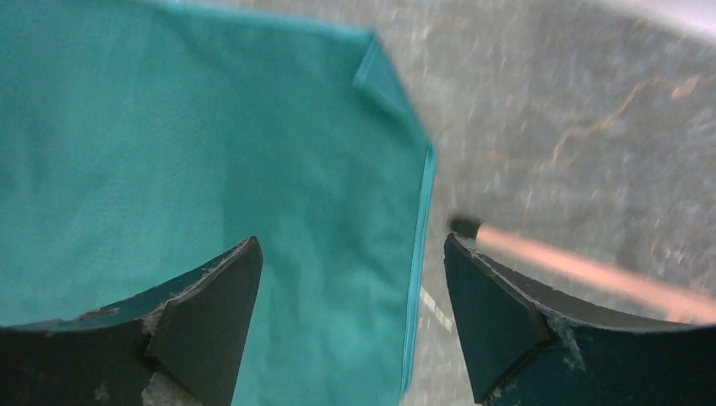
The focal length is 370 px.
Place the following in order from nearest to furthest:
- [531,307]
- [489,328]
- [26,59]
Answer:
[531,307] < [489,328] < [26,59]

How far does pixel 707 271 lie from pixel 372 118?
0.36m

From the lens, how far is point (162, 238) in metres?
0.28

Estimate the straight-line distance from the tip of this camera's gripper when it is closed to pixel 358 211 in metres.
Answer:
0.15

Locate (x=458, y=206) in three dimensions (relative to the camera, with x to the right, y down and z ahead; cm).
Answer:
(8.9, 0.2, 31.7)

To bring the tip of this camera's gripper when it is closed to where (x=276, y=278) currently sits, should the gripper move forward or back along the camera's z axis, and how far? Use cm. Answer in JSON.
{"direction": "forward", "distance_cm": 13.7}

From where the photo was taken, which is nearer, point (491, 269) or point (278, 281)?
point (491, 269)

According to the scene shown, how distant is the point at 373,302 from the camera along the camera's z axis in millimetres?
298

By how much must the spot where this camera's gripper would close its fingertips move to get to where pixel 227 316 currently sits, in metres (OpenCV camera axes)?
(-0.037, 0.017, -0.040)

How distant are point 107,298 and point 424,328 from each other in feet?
0.80

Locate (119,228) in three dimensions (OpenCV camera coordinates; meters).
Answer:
(-0.176, 0.018, 0.270)

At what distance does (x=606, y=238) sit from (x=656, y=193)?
0.07 m

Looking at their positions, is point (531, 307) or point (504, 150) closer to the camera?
point (531, 307)

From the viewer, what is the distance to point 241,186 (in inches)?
11.32

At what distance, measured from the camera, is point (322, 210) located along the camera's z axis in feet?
0.97

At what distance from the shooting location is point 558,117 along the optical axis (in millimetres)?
342

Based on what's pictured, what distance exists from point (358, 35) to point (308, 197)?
0.15m

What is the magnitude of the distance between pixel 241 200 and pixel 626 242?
355 mm

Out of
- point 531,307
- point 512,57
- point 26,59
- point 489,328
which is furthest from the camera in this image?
point 512,57

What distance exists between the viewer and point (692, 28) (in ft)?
1.24

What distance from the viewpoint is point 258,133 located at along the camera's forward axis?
293 millimetres

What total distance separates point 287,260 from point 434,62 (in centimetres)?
21.4

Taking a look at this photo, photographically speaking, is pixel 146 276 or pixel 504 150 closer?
pixel 146 276

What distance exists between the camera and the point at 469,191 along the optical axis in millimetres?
320

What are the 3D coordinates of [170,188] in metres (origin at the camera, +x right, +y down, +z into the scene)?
(-0.142, -0.012, 0.278)

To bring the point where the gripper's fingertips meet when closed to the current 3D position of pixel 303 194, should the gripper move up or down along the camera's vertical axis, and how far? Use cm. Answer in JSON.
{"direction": "up", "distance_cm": 2.4}

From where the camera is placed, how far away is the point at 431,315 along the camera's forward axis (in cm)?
30.5
